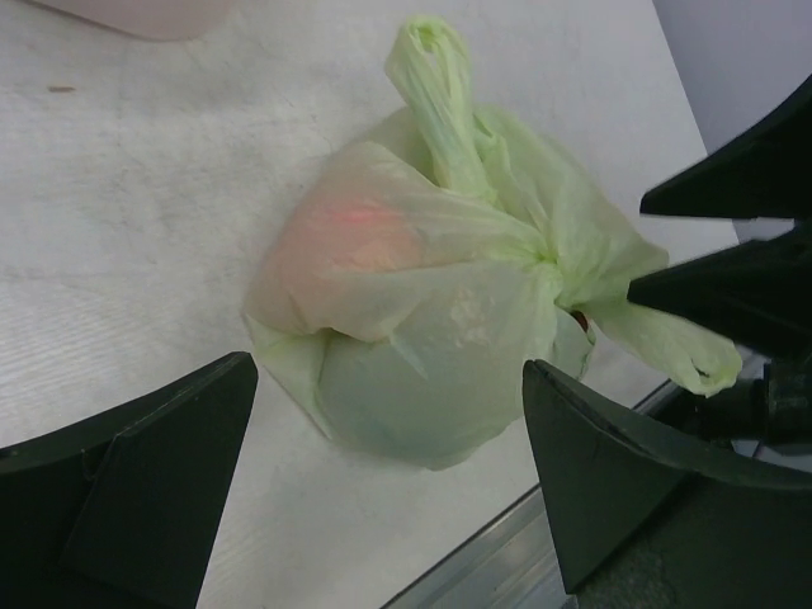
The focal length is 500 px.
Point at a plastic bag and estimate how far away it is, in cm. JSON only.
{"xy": [449, 253], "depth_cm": 24.9}
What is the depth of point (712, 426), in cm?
49.5
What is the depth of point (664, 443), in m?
0.08
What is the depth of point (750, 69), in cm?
65.4
